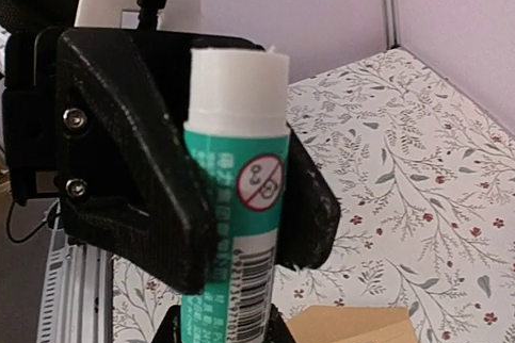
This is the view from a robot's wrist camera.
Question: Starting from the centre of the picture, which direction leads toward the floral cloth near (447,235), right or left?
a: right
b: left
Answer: a

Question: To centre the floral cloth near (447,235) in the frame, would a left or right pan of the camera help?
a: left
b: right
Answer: b

